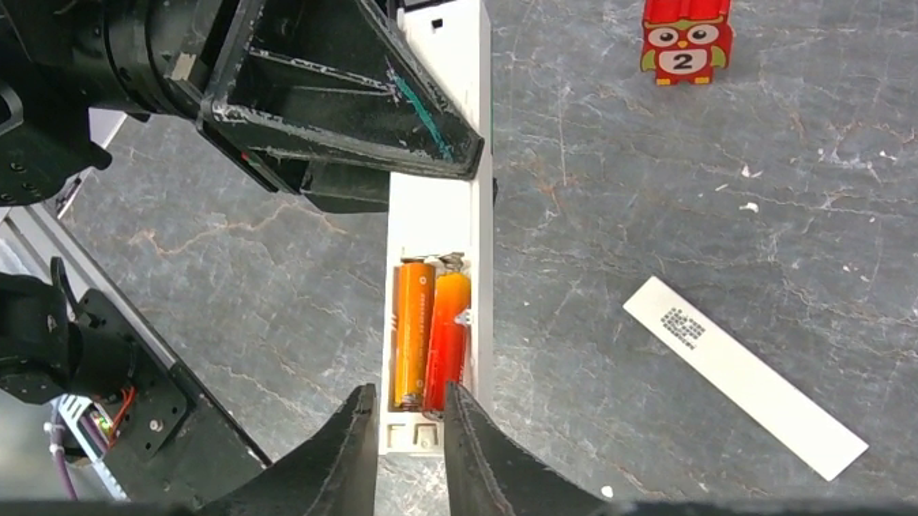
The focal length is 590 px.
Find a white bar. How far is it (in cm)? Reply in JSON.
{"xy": [805, 428], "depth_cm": 33.3}
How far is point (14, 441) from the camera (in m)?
0.600
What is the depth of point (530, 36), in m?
0.472
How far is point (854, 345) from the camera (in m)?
0.335
